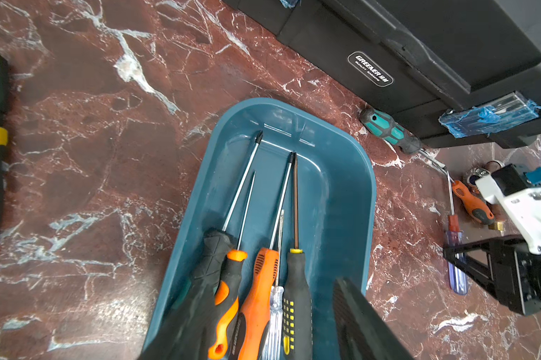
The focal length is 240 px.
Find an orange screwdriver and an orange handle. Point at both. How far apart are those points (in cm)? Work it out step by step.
Orange screwdriver: at (251, 330), depth ≈ 20.0 cm
Orange handle: at (477, 208), depth ≈ 36.6 cm
Offset in the image plane ≈ 34.0 cm
Depth offset = 36.6 - 20.0 = 16.6 cm
Straight-line distance = √(offset in the image plane² + depth offset²) = √(34.0² + 16.6²) = 37.8 cm
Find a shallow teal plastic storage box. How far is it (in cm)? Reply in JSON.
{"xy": [338, 190], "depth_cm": 26.9}
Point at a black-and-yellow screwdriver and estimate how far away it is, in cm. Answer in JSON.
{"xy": [296, 289], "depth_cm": 23.1}
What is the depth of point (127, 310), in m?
0.194
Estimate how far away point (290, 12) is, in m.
0.243
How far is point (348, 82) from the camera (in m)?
0.306
